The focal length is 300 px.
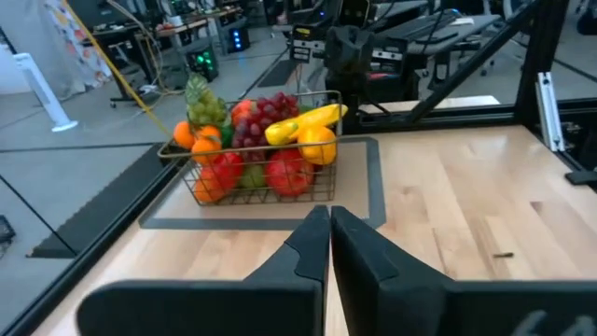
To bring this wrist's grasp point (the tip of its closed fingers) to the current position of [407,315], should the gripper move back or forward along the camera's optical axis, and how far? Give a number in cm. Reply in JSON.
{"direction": "back", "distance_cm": 6.2}

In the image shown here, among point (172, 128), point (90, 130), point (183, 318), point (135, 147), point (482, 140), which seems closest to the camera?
point (183, 318)

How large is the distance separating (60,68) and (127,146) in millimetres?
2996

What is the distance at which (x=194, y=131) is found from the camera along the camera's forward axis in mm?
482

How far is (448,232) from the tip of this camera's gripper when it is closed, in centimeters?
35.2

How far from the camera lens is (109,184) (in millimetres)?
2427

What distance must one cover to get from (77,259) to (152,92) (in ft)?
15.083

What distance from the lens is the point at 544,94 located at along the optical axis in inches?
21.44

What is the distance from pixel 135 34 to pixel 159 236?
4708 millimetres

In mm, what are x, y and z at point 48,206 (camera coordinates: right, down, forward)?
(-1916, 272, 2272)

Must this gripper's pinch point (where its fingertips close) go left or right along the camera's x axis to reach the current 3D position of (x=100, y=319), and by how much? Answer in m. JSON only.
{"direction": "left", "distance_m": 0.035}

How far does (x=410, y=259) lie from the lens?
0.222 ft

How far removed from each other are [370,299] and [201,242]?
0.434m

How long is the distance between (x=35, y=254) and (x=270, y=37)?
5494mm

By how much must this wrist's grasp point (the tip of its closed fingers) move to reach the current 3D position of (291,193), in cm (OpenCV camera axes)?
(-2.5, 1.8, 38.8)

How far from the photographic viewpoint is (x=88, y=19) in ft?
12.594

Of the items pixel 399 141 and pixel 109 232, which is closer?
pixel 109 232

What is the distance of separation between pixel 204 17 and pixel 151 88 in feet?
5.019

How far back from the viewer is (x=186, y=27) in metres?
4.582

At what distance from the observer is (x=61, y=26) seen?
4676 mm

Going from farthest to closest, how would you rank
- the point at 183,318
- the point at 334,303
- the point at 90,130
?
the point at 90,130
the point at 334,303
the point at 183,318

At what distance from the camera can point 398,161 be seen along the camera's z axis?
22.32 inches

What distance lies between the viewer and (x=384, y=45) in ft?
1.549

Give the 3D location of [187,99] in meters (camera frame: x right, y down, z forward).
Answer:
(-0.187, -0.118, 0.495)

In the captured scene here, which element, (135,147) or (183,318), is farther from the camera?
(135,147)

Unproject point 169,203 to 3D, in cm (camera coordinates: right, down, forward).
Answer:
(-24.2, 6.1, 55.5)

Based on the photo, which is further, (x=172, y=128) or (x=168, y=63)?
(x=168, y=63)
